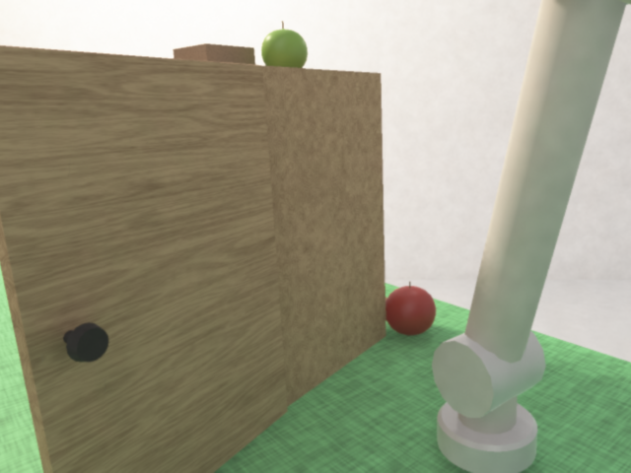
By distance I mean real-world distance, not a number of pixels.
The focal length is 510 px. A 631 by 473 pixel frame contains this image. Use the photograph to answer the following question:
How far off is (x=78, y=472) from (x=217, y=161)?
0.28 m

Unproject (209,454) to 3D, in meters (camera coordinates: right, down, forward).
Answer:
(-0.103, 0.215, 0.514)

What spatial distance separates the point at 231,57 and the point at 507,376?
49.4 centimetres

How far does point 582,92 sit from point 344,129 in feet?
1.09

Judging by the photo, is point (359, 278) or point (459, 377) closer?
point (459, 377)

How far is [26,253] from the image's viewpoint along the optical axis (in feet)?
1.16

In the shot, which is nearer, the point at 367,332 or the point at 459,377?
the point at 459,377

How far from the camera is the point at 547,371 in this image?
668 mm

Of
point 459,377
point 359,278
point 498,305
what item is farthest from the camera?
point 359,278

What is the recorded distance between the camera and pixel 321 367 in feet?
2.23

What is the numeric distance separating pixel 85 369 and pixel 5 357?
52.7 cm

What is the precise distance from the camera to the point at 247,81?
1.666 feet

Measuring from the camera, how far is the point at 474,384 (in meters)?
0.47

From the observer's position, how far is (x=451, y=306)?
90.5cm

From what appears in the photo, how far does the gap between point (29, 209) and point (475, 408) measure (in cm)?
40.5

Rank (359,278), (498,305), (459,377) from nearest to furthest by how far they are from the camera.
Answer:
(498,305) → (459,377) → (359,278)

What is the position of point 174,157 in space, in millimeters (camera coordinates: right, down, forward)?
(-119, -67, 444)

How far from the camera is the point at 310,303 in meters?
0.64

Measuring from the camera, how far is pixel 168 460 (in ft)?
1.54

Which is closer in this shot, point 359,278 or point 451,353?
point 451,353

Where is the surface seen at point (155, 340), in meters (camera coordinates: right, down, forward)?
(-0.135, 0.088, 0.446)

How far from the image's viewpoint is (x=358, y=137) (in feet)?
2.25

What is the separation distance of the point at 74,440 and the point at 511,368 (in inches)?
14.60
